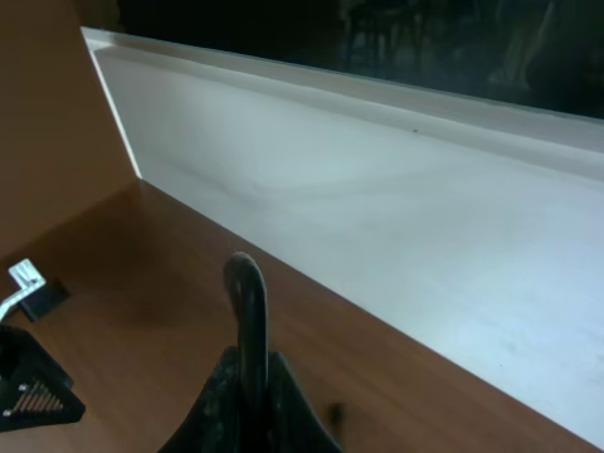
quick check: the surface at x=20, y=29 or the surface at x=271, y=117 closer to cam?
The nearer one is the surface at x=271, y=117.
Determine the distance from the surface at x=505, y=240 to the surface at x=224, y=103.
It comes to 462mm.
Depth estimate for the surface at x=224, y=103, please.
Depth: 675mm.
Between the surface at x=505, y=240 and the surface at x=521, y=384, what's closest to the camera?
The surface at x=505, y=240 is nearer the lens.
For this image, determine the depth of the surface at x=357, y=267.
Depth: 682mm.
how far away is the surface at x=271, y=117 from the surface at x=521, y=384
Best guess: 510mm.
